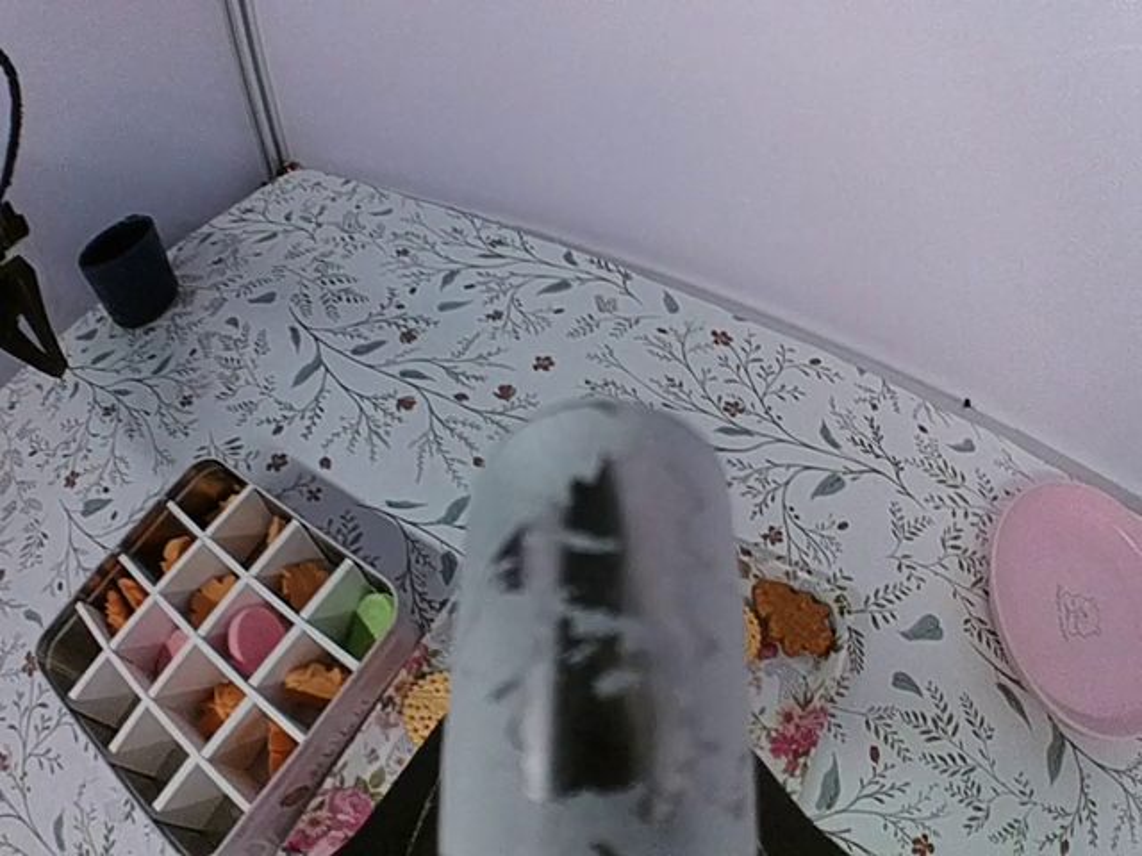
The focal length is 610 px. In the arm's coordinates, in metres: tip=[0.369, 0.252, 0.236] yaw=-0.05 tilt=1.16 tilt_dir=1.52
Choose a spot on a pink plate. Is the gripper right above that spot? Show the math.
Pink plate: at (1064, 551)
Where the gripper would land: (581, 822)
Gap right in the image: about 0.356 m
Gap up in the image: about 0.127 m
Image right, in the arm's axes = (cos(yaw), sin(yaw)) = (cos(-0.05), sin(-0.05)) = (0.999, -0.050)
Image up, in the arm's axes = (-sin(yaw), cos(yaw)) = (0.050, 0.999)
Move = gap right * image right + gap up * image up = 0.356 * (0.999, -0.050) + 0.127 * (0.050, 0.999) = (0.362, 0.109) m
Target = tip + move = (0.369, 0.252) + (0.362, 0.109) = (0.731, 0.361) m
Distance to move = sqrt(0.362^2 + 0.109^2) = 0.378 m
Lined up (within 0.02 m)? 0.378 >= 0.02, so no
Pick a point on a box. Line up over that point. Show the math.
Box: at (204, 785)
Where the gripper would land: (581, 822)
Gap right in the image: about -0.191 m
Gap up in the image: about -0.005 m (measured in the arm's xy plane; from this camera angle, the point appears above the landing spot)
Image right, in the arm's axes = (cos(yaw), sin(yaw)) = (cos(-0.05), sin(-0.05)) = (0.999, -0.050)
Image up, in the arm's axes = (-sin(yaw), cos(yaw)) = (0.050, 0.999)
Move = gap right * image right + gap up * image up = -0.191 * (0.999, -0.050) + (-0.005) * (0.050, 0.999) = (-0.191, 0.005) m
Target = tip + move = (0.369, 0.252) + (-0.191, 0.005) = (0.178, 0.257) m
Distance to move = sqrt((-0.191)^2 + 0.005^2) = 0.191 m
Lined up before the move (within 0.02 m)? 0.191 >= 0.02, so no
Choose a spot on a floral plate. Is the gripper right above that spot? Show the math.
Floral plate: at (794, 691)
Where the gripper would land: (581, 822)
Gap right in the image: about 0.120 m
Gap up in the image: about 0.064 m
Image right, in the arm's axes = (cos(yaw), sin(yaw)) = (cos(-0.05), sin(-0.05)) = (0.999, -0.050)
Image up, in the arm's axes = (-sin(yaw), cos(yaw)) = (0.050, 0.999)
Move = gap right * image right + gap up * image up = 0.120 * (0.999, -0.050) + 0.064 * (0.050, 0.999) = (0.123, 0.058) m
Target = tip + move = (0.369, 0.252) + (0.123, 0.058) = (0.492, 0.310) m
Distance to move = sqrt(0.123^2 + 0.058^2) = 0.136 m
Lined up (within 0.02 m)? 0.136 >= 0.02, so no
